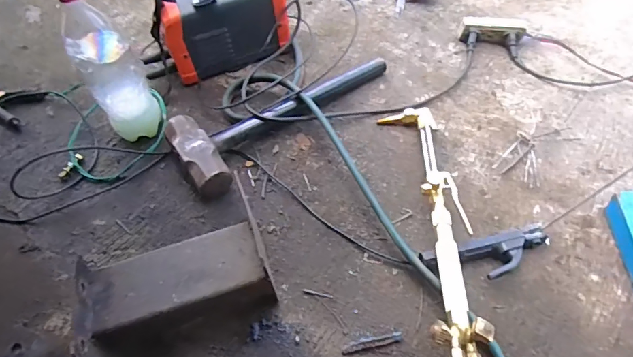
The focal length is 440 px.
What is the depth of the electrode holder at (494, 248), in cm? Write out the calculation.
Edge pixels: (426, 265), (549, 238)
Physical span: about 18.6 cm
Span in the image = sqrt((549 - 426)^2 + (265 - 238)^2) = 126 px
Distance from the camera = focal length * physical span / span in the image = 440 * 18.6 / 126 = 65.0 cm
